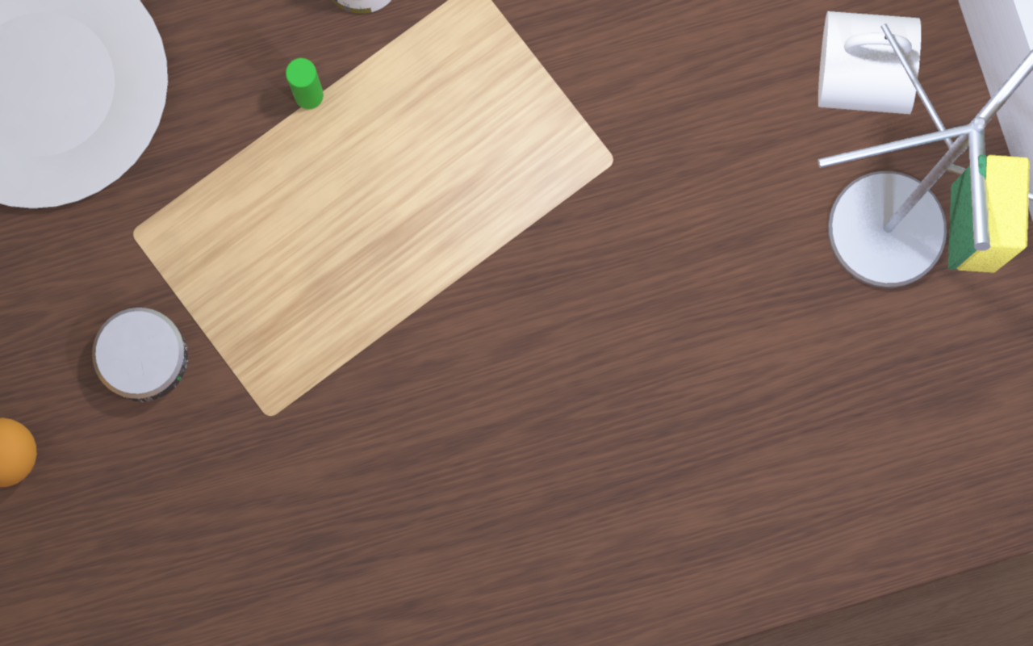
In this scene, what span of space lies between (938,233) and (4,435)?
0.888m

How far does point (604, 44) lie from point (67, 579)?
28.20 inches

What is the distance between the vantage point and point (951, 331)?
2.067 m

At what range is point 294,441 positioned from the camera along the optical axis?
6.724ft

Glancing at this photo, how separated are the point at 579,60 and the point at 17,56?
1.769 ft

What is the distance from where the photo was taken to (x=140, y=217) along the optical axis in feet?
6.829

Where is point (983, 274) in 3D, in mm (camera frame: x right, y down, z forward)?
(443, -46, 2075)

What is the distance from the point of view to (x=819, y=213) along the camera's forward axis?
2.084 metres

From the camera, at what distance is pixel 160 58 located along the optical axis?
208.9 centimetres

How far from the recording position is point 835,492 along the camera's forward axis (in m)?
2.043

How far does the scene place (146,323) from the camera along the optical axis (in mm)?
2031

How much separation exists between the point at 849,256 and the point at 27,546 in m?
0.815

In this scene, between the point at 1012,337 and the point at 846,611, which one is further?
the point at 846,611

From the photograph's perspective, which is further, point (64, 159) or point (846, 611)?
point (846, 611)

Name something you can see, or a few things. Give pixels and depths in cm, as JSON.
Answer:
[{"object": "can", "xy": [140, 354], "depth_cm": 202.6}, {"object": "cylinder", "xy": [304, 83], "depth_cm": 201.4}]

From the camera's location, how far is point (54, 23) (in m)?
2.106

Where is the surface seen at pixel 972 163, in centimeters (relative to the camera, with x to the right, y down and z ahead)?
(34.5, -12.1, 165.6)
